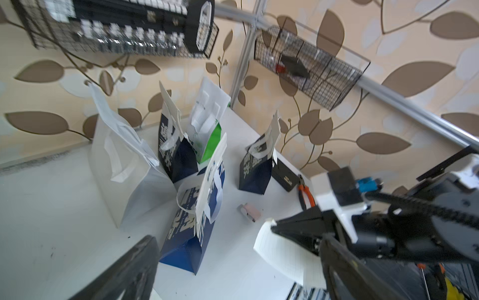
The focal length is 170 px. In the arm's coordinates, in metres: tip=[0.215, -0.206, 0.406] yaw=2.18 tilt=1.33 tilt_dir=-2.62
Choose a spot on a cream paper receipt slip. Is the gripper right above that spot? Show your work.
Cream paper receipt slip: at (290, 258)
Spot straight below the gripper: below the image
Error right in the image ≈ 0.142 m
Error up in the image ≈ 0.056 m
Image right, in the arm's axes = (cos(yaw), sin(yaw)) = (cos(2.18), sin(2.18)) = (-0.572, 0.820)
Image up, in the arm's axes = (-sin(yaw), cos(yaw)) = (-0.820, -0.572)
Move = error right · image right + error up · image up = 0.142 · (-0.572, 0.820) + 0.056 · (-0.820, -0.572) = (-0.127, 0.084) m
Target = tip + move = (0.215, -0.206) + (-0.127, 0.084) = (0.088, -0.122) m
Distance to move = √((-0.127)² + 0.084²) = 0.152 m
Lined up (within 0.02 m)? 0.152 ≥ 0.02, so no
